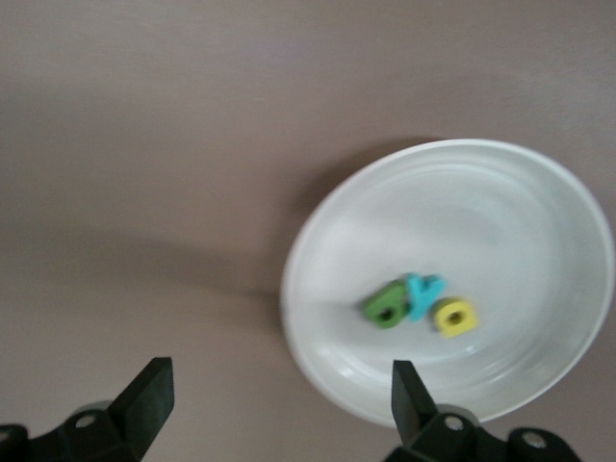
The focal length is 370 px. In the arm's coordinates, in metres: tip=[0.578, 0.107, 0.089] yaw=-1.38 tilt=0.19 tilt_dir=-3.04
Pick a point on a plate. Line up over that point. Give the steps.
Plate: at (484, 214)
Going straight down, the gripper lands at: (293, 296)
Offset right in the image: about 0.119 m
Offset up in the image: about 0.045 m
Image right, in the arm's axes = (cos(yaw), sin(yaw)) = (cos(-1.38), sin(-1.38)) = (0.190, -0.982)
Image up, in the arm's axes = (-sin(yaw), cos(yaw)) = (0.982, 0.190)
Move = offset right * image right + offset up * image up = 0.119 * (0.190, -0.982) + 0.045 * (0.982, 0.190) = (0.067, -0.108) m
New position = tip + move = (0.578, 0.107) + (0.067, -0.108) = (0.645, -0.001) m
Distance to move = sqrt(0.067^2 + (-0.108)^2) = 0.127 m
Lined up before moving (within 0.02 m)? 0.127 >= 0.02, so no
